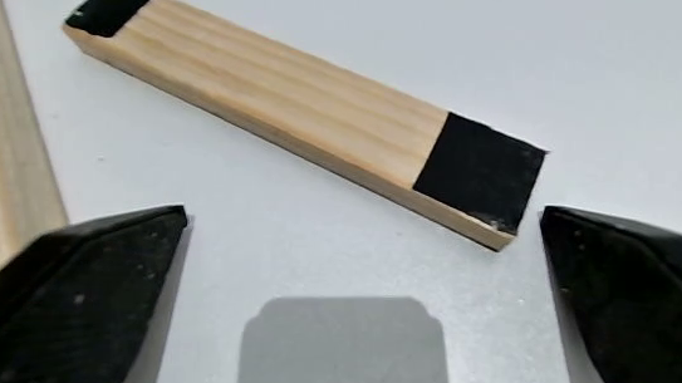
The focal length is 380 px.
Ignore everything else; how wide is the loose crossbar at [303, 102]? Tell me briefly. The loose crossbar at [303, 102] measures 2.8 centimetres across.
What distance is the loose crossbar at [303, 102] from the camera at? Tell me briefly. The estimated depth of the loose crossbar at [303, 102] from the camera is 10.6 centimetres.
